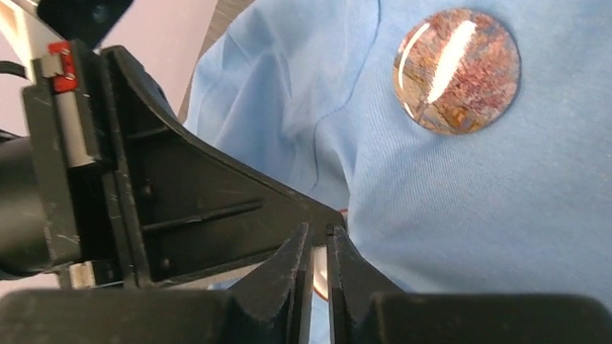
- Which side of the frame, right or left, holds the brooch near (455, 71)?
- right
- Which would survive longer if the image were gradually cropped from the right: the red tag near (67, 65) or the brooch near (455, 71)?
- the red tag
